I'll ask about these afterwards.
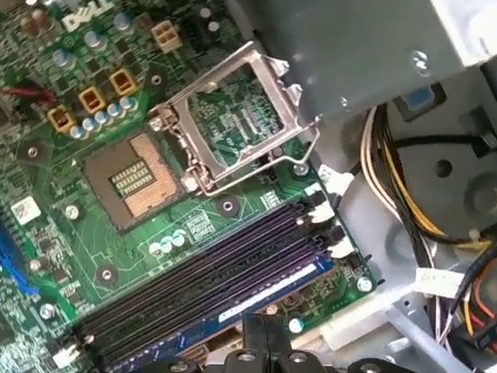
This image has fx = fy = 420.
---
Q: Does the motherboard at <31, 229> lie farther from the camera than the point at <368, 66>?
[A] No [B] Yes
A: B
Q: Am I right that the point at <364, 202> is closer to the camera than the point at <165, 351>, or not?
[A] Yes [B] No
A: B
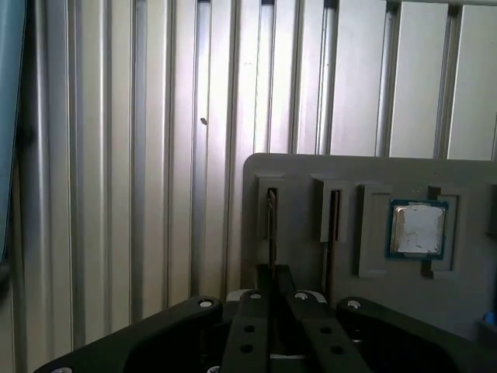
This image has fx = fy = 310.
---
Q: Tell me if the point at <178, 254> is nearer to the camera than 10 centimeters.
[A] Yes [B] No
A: B
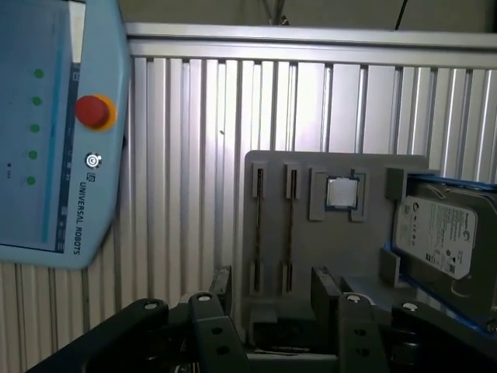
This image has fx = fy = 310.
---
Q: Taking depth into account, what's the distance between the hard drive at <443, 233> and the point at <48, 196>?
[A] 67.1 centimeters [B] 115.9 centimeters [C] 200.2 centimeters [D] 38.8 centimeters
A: D
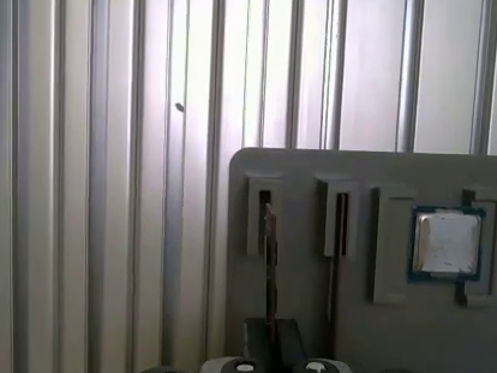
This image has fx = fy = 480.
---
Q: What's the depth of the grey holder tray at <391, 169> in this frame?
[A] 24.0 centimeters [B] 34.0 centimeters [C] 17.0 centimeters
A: A
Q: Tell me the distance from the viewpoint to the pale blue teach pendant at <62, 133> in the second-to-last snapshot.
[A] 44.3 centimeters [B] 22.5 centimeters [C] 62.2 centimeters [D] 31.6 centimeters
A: D
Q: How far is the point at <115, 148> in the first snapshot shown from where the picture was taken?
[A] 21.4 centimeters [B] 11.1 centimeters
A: A
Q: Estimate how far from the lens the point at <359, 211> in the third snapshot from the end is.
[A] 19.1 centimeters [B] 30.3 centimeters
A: A
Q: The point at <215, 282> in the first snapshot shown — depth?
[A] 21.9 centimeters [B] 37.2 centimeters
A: A
